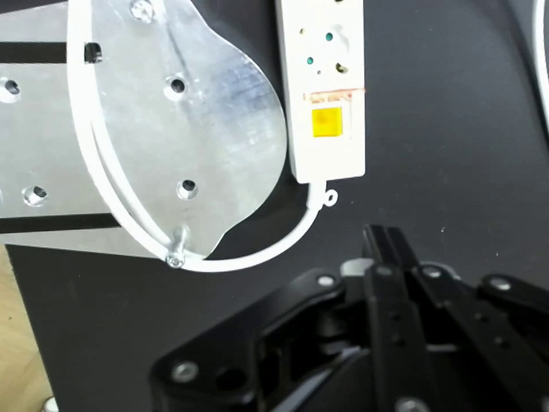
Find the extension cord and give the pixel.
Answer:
(322,79)

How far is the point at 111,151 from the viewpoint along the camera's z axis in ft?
0.968

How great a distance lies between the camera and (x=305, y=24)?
25.7 cm

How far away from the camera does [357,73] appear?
26.7cm

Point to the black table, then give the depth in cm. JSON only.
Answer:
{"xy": [445, 183], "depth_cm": 34.2}

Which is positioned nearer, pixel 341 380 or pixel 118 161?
pixel 341 380

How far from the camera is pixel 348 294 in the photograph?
0.123m

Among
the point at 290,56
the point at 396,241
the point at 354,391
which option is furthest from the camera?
the point at 290,56

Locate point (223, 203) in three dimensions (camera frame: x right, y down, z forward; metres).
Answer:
(-0.037, -0.001, 0.316)

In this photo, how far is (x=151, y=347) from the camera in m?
0.383

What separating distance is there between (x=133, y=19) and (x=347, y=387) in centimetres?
25.1

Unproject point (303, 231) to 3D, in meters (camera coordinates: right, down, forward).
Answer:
(0.023, 0.020, 0.333)

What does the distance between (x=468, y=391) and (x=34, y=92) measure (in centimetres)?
28.7

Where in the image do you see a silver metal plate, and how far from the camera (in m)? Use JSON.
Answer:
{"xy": [221, 143], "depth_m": 0.298}

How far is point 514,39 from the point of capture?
0.979ft

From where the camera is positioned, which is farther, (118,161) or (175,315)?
(175,315)

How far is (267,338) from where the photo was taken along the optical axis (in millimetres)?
97

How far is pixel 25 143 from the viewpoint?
28.4 centimetres

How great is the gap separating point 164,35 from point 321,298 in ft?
0.712

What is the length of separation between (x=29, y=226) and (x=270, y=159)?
173mm
